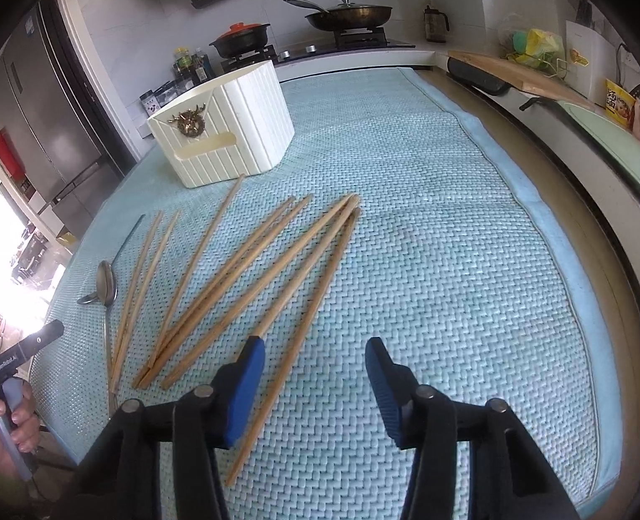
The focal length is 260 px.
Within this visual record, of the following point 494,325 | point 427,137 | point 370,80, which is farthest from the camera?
point 370,80

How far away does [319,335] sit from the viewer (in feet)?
0.53

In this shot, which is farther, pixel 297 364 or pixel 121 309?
pixel 121 309

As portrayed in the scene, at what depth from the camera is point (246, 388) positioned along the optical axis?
0.262 feet

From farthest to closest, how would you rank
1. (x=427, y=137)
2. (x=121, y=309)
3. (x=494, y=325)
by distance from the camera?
(x=427, y=137)
(x=121, y=309)
(x=494, y=325)

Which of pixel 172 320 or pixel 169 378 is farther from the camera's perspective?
pixel 172 320

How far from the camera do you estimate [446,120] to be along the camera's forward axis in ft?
0.98

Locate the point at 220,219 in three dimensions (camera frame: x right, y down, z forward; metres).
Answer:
(-0.107, -0.045, 0.261)

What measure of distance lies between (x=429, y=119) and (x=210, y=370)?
396 mm

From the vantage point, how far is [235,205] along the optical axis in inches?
10.49

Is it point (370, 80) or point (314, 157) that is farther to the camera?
point (370, 80)

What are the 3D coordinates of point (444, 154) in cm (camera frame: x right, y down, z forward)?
(14.7, -12.7, 26.0)

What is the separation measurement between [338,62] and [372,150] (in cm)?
51.3

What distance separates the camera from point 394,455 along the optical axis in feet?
0.34

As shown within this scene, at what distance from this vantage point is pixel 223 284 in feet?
0.65

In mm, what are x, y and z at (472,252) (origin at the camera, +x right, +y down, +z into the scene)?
(117, -7, 173)

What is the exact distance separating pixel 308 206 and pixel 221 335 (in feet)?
0.46

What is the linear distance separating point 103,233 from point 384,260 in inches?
19.08

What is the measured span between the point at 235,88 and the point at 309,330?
24.4 cm

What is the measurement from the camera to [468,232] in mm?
185

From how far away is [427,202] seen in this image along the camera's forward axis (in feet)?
0.71

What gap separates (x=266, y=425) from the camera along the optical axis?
0.13 metres

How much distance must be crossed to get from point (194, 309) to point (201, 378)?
6.1cm
